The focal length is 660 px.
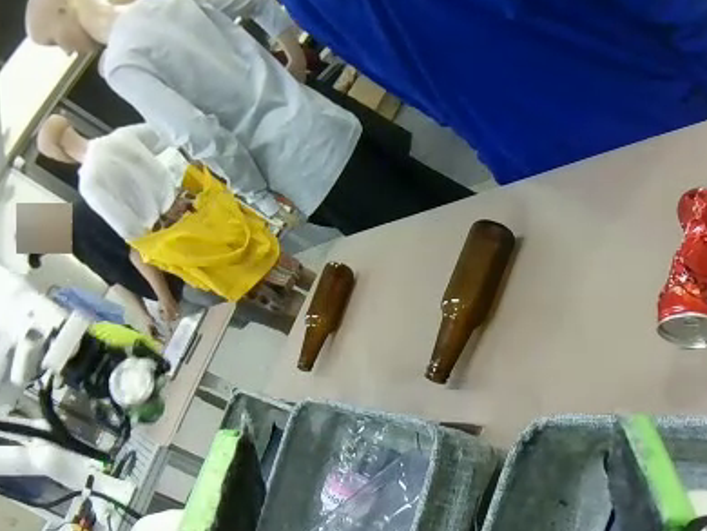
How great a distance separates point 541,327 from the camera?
0.64m

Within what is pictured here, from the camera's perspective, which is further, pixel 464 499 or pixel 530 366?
pixel 530 366

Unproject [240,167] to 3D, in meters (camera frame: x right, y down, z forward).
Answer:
(-0.249, -0.212, 1.411)

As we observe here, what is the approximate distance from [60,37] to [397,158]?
2.790 feet

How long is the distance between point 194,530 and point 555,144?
742 mm

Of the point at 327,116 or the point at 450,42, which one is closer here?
the point at 450,42

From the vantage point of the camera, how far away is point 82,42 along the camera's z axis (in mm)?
1371

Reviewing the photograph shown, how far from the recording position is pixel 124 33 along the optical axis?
51.41 inches

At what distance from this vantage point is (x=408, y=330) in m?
0.86

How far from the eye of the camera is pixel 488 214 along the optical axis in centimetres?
84.3

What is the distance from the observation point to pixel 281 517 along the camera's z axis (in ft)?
2.39

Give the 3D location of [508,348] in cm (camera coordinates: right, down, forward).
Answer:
(16.0, 8.7, 66.5)

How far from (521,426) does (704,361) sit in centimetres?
19.7

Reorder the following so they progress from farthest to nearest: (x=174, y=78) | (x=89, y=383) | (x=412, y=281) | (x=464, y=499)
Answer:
1. (x=174, y=78)
2. (x=412, y=281)
3. (x=89, y=383)
4. (x=464, y=499)

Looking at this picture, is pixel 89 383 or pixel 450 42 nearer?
pixel 450 42

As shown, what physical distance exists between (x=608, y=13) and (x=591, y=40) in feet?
0.12

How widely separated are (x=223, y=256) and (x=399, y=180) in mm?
1431

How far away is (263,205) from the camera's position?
1.53 m

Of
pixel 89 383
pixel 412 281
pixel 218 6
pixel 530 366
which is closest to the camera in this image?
pixel 530 366

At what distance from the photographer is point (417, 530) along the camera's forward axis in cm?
48.9

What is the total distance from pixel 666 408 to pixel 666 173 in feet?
0.82

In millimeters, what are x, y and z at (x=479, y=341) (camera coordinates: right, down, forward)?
(138, 84, 712)

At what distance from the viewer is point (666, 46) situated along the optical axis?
0.62 m
